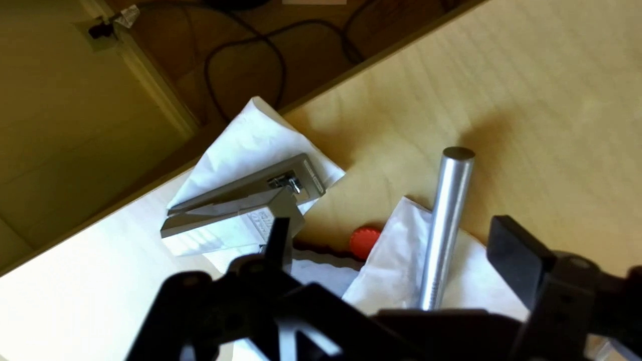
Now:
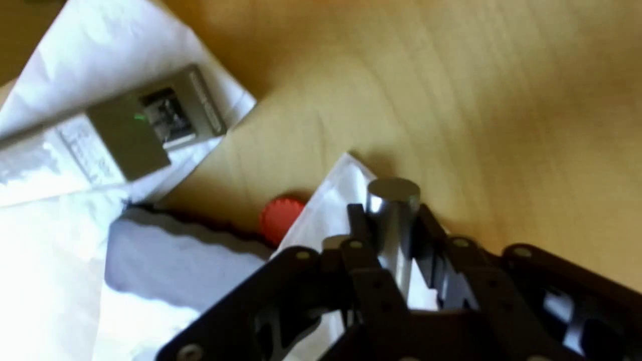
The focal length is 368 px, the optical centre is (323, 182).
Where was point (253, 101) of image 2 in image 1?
[342, 172]
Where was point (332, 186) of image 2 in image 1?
[398, 220]
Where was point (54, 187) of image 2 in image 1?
[241, 241]
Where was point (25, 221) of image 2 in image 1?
[189, 256]
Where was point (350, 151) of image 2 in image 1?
[406, 195]
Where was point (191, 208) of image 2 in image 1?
[302, 238]
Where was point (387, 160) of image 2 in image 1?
[432, 198]
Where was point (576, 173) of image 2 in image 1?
[558, 196]
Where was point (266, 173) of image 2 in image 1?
[351, 212]
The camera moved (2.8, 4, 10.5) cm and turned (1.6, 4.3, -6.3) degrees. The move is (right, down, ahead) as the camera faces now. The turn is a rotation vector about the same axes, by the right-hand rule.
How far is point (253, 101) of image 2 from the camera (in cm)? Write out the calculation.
Match in image 1: (342, 172)
Lens distortion: small
Corrected for the turn = (342, 172) rotated by (-1.6, -4.3, 6.3) degrees = (315, 183)
Disparity in y = 183 - 101 = 82 px
Pixels from centre = 183 - 182 = 1 px
Depth = (focal length × move down - pixels from centre × move ahead) / disparity = (368 × 4 - 1 × 10.5) / 82 = (1472 - 10.5) / 82 = 1461.5 / 82 = 17.8 cm
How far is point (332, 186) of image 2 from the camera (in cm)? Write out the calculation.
Match in image 1: (398, 220)
Lens distortion: small
Corrected for the turn = (398, 220) rotated by (-1.6, -4.3, 6.3) degrees = (365, 236)
Disparity in y = 236 - 186 = 50 px
Pixels from centre = 236 - 182 = 54 px
Depth = (focal length × move down - pixels from centre × move ahead) / disparity = (368 × 4 - 54 × 10.5) / 50 = (1472 - 567) / 50 = 905 / 50 = 18.1 cm
